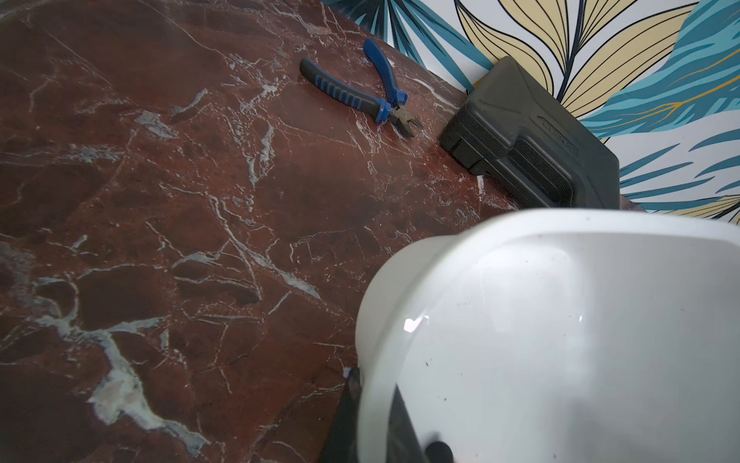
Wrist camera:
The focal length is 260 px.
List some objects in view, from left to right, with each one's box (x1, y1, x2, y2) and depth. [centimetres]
- blue black pliers: [300, 38, 423, 137], 30.7 cm
- black plastic tool case: [441, 57, 619, 209], 29.3 cm

